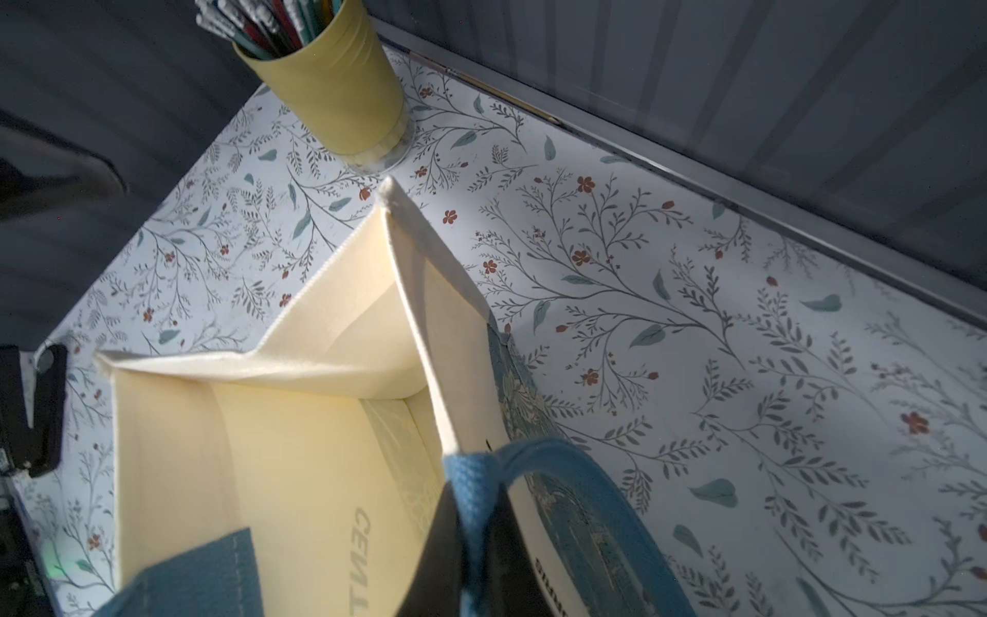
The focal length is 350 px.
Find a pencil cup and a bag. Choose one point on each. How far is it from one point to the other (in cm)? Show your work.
Pencil cup: pixel (337, 84), depth ≈ 30.0 cm
Bag: pixel (211, 464), depth ≈ 12.8 cm
Difference in the image plane ≈ 23.4 cm
Depth difference = 30.0 − 12.8 = 17.2 cm
Distance = √(difference in the image plane² + depth difference²) = √(23.4² + 17.2²) = 29.0 cm
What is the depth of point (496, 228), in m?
0.362
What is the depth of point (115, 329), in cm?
45.5
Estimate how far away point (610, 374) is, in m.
0.299
